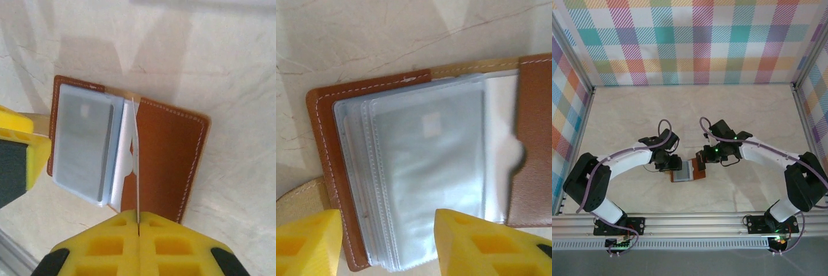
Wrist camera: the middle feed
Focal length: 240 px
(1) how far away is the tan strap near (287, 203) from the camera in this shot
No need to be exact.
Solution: I'd say 112 millimetres.
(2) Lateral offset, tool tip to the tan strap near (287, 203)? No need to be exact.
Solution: 48 millimetres left to line up with the tan strap near (287, 203).
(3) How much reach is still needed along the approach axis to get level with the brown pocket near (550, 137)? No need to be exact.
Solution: 40 millimetres from the fingertips.
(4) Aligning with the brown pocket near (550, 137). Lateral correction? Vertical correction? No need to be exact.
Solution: The offset is 84 millimetres right and 16 millimetres up.
